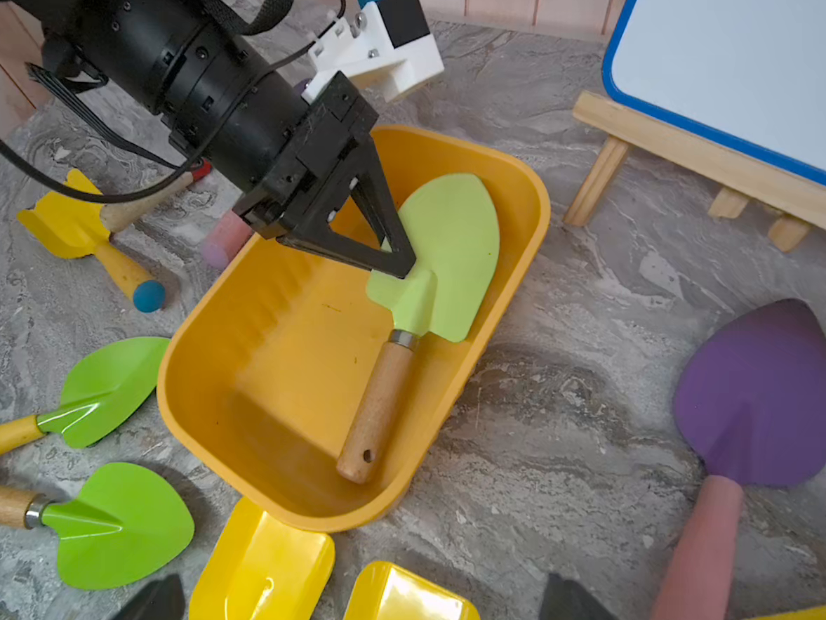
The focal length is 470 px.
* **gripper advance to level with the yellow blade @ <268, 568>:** 0.12 m
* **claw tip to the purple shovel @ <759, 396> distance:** 0.27 m
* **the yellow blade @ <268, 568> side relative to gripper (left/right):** left
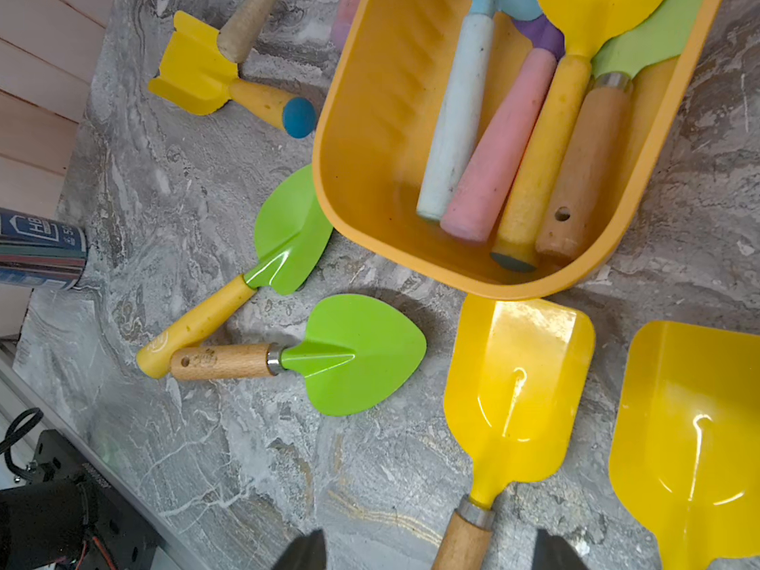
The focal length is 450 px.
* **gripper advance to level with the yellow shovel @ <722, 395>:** 0.09 m
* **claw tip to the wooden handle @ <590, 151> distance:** 0.18 m
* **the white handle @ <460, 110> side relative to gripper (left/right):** right
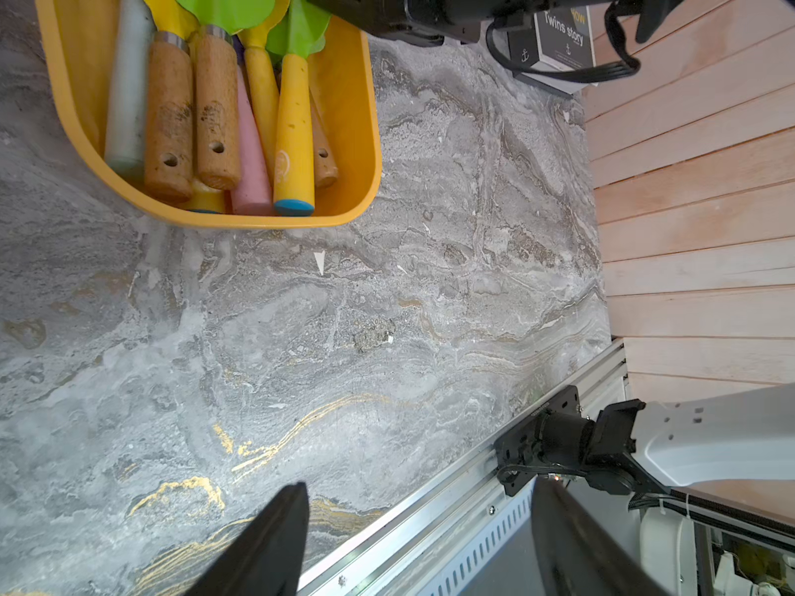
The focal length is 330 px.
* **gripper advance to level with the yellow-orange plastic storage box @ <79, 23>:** 0.17 m
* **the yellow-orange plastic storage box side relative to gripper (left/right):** left
